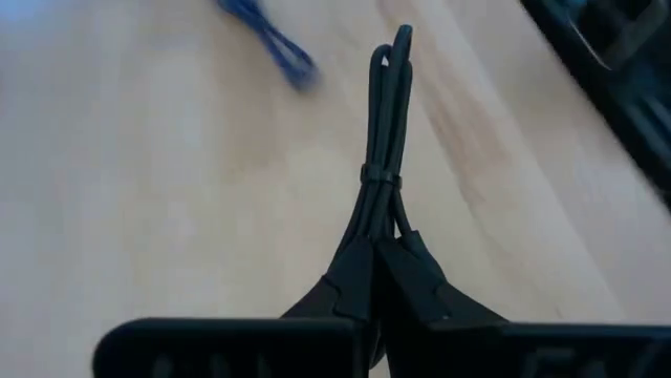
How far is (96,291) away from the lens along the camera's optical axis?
192 mm

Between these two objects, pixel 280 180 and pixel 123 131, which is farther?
pixel 123 131

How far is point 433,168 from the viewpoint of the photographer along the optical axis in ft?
0.637

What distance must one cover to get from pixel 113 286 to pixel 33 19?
0.256 metres

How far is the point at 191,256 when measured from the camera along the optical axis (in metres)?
0.193

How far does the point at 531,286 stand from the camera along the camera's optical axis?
0.166 m

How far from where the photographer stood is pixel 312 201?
19.6cm

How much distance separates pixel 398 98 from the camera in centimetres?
11.6

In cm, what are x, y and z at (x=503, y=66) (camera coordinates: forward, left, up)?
(21.3, -10.4, 7.9)

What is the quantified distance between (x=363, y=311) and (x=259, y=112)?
18.5cm

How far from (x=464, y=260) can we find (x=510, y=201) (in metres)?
0.042

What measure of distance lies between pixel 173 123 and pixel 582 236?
0.252m

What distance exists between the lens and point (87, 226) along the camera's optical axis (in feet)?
0.683

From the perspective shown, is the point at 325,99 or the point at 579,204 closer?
the point at 579,204

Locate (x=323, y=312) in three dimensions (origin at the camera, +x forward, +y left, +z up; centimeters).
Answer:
(6.1, 0.3, -2.1)

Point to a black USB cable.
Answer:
[388, 125]

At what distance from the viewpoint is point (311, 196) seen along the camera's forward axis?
19.7 centimetres
